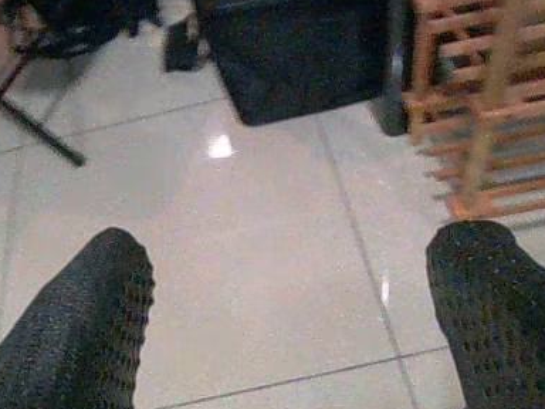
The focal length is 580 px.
From where the picture was taken, the point at (158,61) is about 111.7 cm away.
From the viewpoint of this photo, the point at (19,364) is 6.2 cm away.
Seen from the camera, the point at (288,24) lies at a depth of 83.7 cm.
In this image, the depth of the point at (229,377) is roughly 72.5 cm.
The distance from the camera to the point at (425,227) is 83.4 cm.
Measured point to point, the point at (229,377) and the point at (19,364) are 69.4 cm apart.
